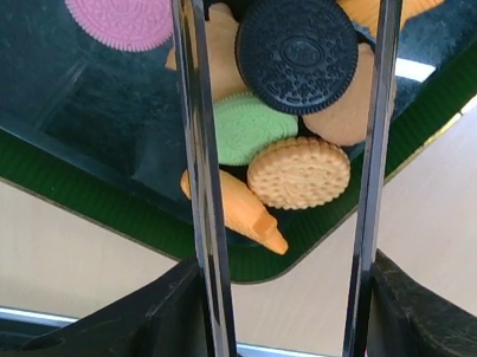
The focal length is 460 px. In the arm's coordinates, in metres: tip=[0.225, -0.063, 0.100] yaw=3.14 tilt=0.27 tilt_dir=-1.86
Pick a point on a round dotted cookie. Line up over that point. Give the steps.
Round dotted cookie: at (298, 173)
Where the gripper would land: (283, 154)
Error right in the image ~ 0.007 m
Error up in the image ~ -0.012 m
Image right, in the arm's axes = (cos(yaw), sin(yaw)) = (cos(3.14), sin(3.14)) = (-1.000, 0.002)
Image up, in the arm's axes = (-sin(yaw), cos(yaw)) = (-0.002, -1.000)
Move = error right * image right + error up * image up = 0.007 * (-1.000, 0.002) + (-0.012) * (-0.002, -1.000) = (-0.007, 0.012) m
Goal = tip + move = (0.225, -0.063) + (-0.007, 0.012) = (0.218, -0.051) m
Distance to move = sqrt((-0.007)**2 + 0.012**2) = 0.014 m
Lined up to begin with (within 0.02 m)? 0.014 < 0.02, so yes
